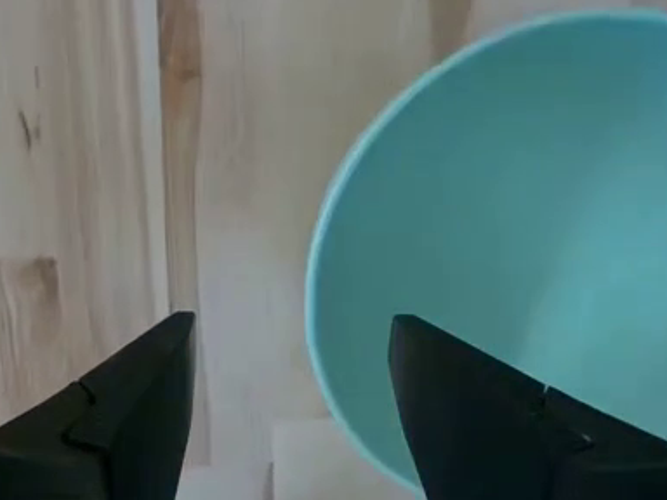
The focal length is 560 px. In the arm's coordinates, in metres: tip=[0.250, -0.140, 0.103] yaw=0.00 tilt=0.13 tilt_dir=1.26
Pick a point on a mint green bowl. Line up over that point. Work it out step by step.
Mint green bowl: at (563, 210)
Where the gripper would land: (266, 224)
Gap right in the picture ≈ 0.111 m
Gap up in the picture ≈ 0.008 m
Picture right, in the arm's axes = (cos(yaw), sin(yaw)) = (cos(0.00), sin(0.00)) = (1.000, 0.000)
Picture up, in the arm's axes = (-sin(yaw), cos(yaw)) = (0.000, 1.000)
Move = gap right × picture right + gap up × picture up = 0.111 × (1.000, 0.000) + 0.008 × (0.000, 1.000) = (0.111, 0.008) m
Target = tip + move = (0.250, -0.140) + (0.111, 0.008) = (0.361, -0.132) m
Length of the move = √(0.111² + 0.008²) = 0.111 m
Already lined up (within 0.02 m)? 0.111 ≥ 0.02, so no
